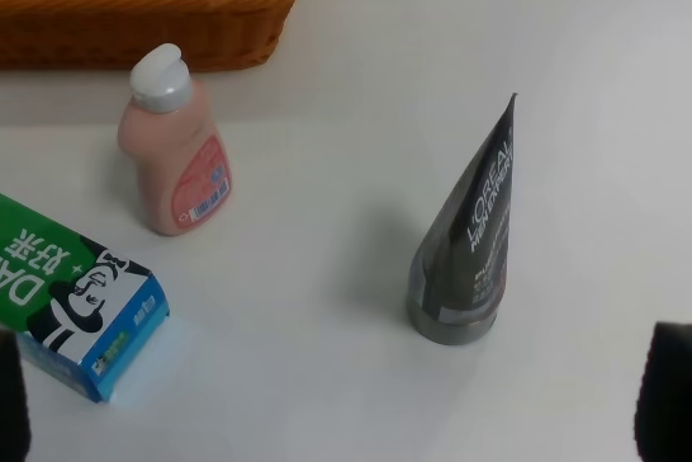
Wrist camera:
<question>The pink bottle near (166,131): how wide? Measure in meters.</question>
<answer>Close to 0.048 m.</answer>
